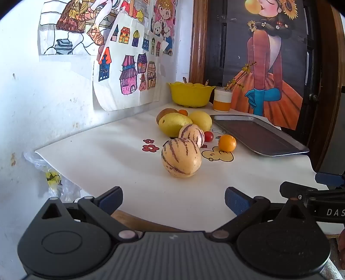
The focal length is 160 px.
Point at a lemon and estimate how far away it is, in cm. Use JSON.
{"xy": [201, 120], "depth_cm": 35.4}
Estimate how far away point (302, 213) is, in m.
0.06
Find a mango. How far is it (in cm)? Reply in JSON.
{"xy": [174, 125], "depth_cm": 31.7}
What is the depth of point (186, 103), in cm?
65.1
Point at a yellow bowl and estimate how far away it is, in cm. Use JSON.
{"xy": [191, 93], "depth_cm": 61.7}
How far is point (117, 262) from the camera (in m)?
0.04
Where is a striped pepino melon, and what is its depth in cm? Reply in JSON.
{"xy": [181, 157], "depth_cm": 19.0}
